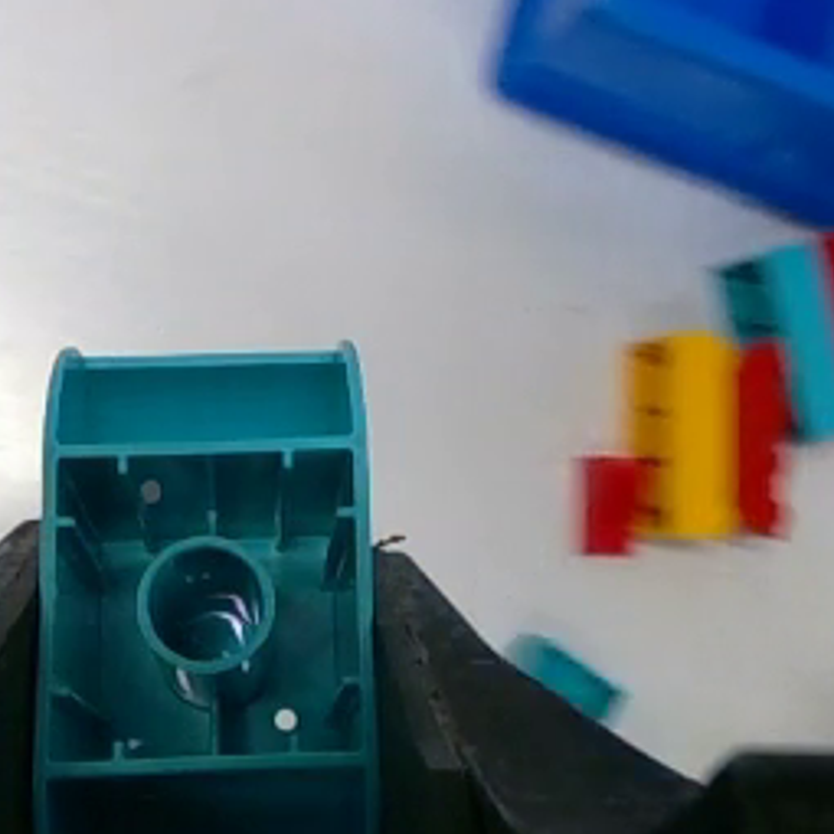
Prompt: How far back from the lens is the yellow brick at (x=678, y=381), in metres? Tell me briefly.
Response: The depth of the yellow brick at (x=678, y=381) is 0.396 metres.

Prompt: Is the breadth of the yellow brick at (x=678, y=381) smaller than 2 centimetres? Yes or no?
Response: No.

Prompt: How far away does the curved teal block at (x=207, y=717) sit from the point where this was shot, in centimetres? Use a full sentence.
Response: The z-distance from the camera to the curved teal block at (x=207, y=717) is 13.4 centimetres.

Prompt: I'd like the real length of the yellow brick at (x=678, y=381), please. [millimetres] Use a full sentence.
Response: From one end to the other, the yellow brick at (x=678, y=381) is roughly 63 millimetres.

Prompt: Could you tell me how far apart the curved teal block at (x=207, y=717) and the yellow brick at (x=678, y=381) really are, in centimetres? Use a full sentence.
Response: The real-world distance between the curved teal block at (x=207, y=717) and the yellow brick at (x=678, y=381) is approximately 29.7 centimetres.

